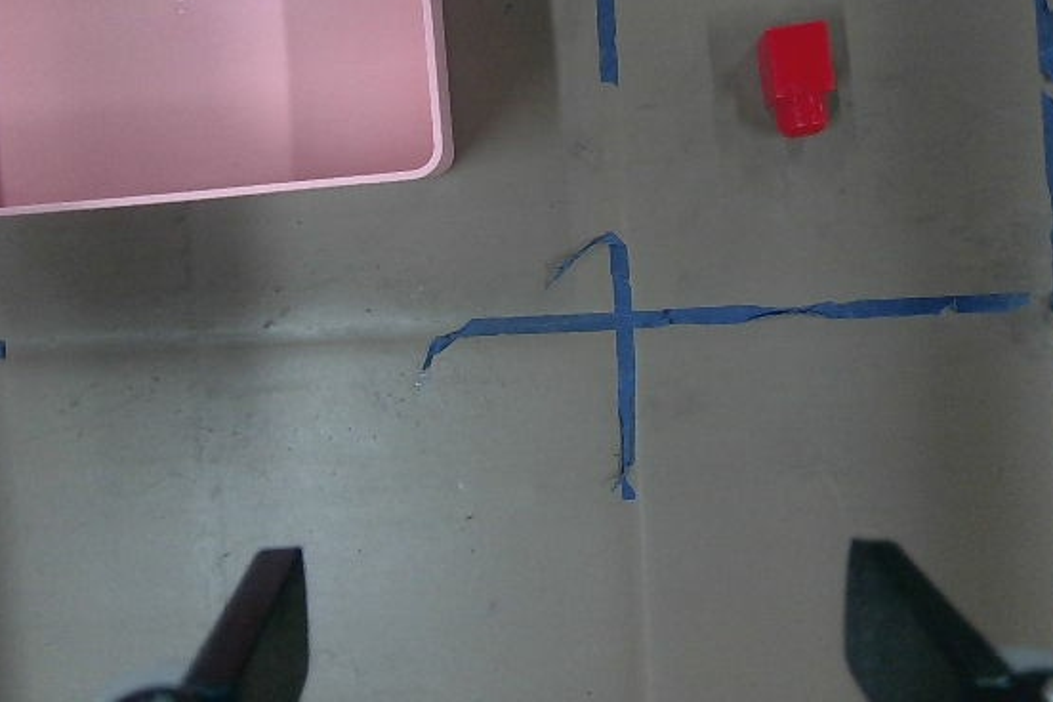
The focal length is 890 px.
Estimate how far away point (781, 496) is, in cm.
49.5
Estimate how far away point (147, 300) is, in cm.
52.8
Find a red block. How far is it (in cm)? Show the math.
Position in the image: (794, 75)
Edges: (791, 23), (804, 135)
Size in pixels = sqrt((804 - 791)**2 + (135 - 23)**2) = 113 px
Real size ~ 5.8 cm
Depth = focal length * real size / size in pixels = 890 * 5.8 / 113 = 45.7 cm
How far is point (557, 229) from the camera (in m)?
0.51
